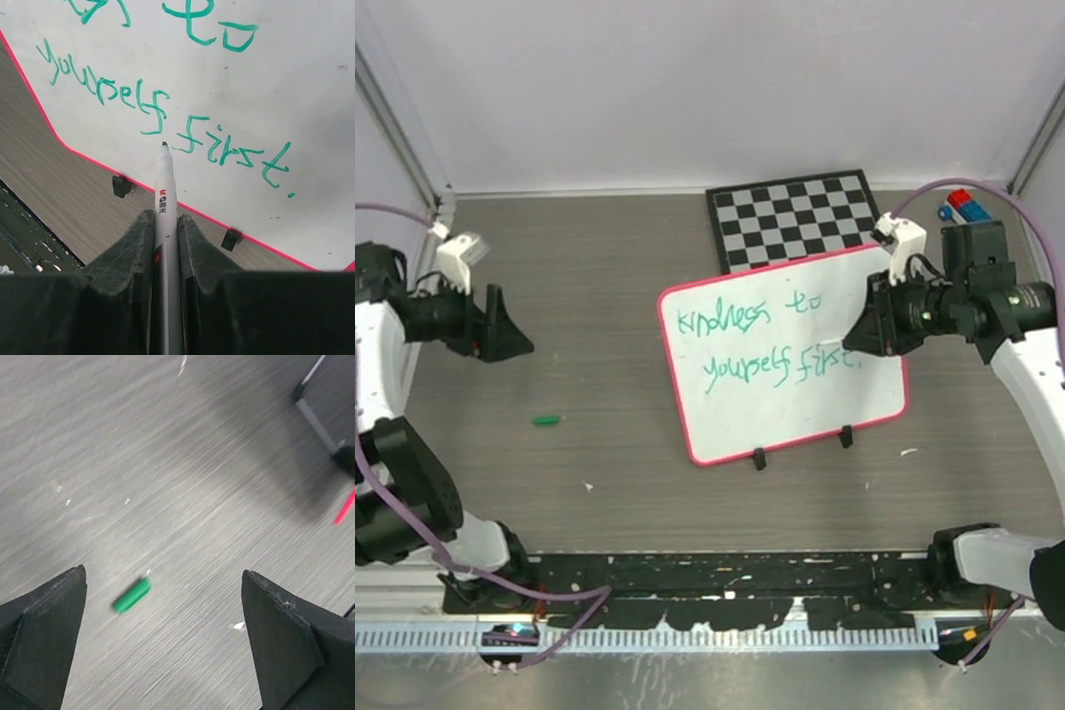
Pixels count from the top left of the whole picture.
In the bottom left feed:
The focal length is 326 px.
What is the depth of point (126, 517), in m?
0.319
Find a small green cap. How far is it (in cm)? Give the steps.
Position in the image: (132, 594)
Edge pixels: (116, 611), (149, 580)
Span in the image = sqrt((149 - 116)**2 + (611 - 580)**2) = 45 px
Actual span ~ 4.3 cm
Distance = focal length * actual span / span in the image = 326 * 4.3 / 45 = 31.2 cm
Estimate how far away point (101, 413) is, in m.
0.308
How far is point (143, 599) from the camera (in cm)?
32.6
